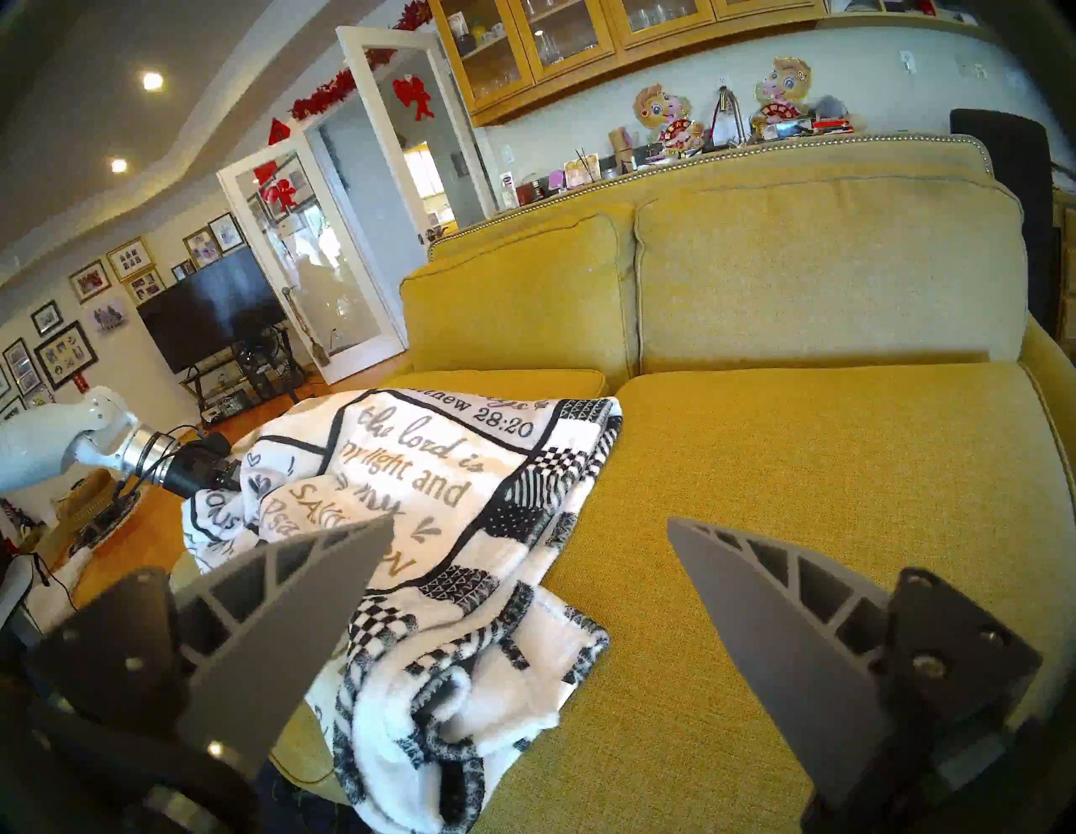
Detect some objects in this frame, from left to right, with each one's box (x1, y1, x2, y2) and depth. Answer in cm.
framed picture: [124, 269, 166, 307], 367.2 cm
black flat-screen television: [138, 247, 285, 372], 371.5 cm
black TV stand: [181, 324, 306, 428], 375.9 cm
framed picture: [184, 226, 221, 269], 388.3 cm
framed picture: [209, 212, 245, 253], 384.5 cm
white glass door: [218, 132, 405, 383], 322.3 cm
red tinsel garland: [290, 0, 433, 121], 193.7 cm
white glass door: [319, 27, 496, 263], 220.0 cm
yellow sofa: [390, 135, 1076, 834], 54.3 cm
red bow: [392, 77, 434, 121], 195.9 cm
gingerbread figure decoration: [635, 84, 704, 158], 183.8 cm

